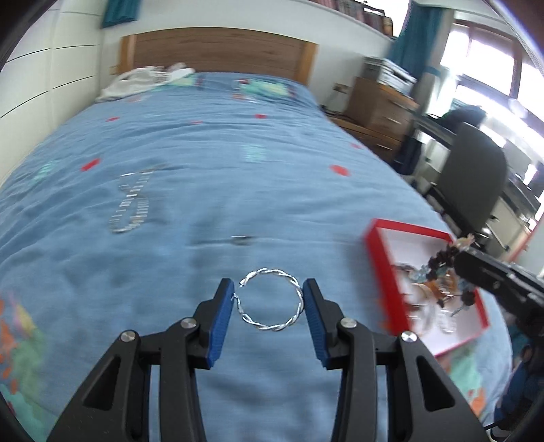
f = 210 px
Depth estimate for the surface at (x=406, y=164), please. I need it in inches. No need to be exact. ~55 in.
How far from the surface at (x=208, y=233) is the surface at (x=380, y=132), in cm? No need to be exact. ~177 cm.
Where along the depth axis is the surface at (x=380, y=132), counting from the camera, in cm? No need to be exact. ~144 cm.
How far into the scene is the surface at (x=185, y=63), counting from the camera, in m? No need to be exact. ~1.10 m.
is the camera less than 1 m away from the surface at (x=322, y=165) Yep.
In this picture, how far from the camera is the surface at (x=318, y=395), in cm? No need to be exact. ~13 cm.
